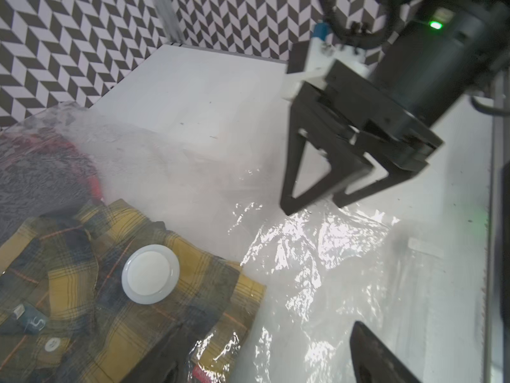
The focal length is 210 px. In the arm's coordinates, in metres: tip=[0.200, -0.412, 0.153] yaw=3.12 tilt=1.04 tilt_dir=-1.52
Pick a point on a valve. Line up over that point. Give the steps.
Valve: pixel (150, 273)
Where the gripper would land: (267, 332)
Error right in the picture: about -0.119 m
Error up in the picture: about 0.050 m
Picture right, in the arm's axes = (cos(yaw), sin(yaw)) = (cos(3.12), sin(3.12)) = (-1.000, 0.022)
Picture up, in the arm's axes = (-sin(yaw), cos(yaw)) = (-0.022, -1.000)
Move = error right * picture right + error up * picture up = -0.119 * (-1.000, 0.022) + 0.050 * (-0.022, -1.000) = (0.118, -0.053) m
Goal = tip + move = (0.200, -0.412) + (0.118, -0.053) = (0.318, -0.465) m
Length of the move = sqrt(0.118^2 + (-0.053)^2) = 0.129 m
Lined up before the move (within 0.02 m)? 0.129 >= 0.02, so no
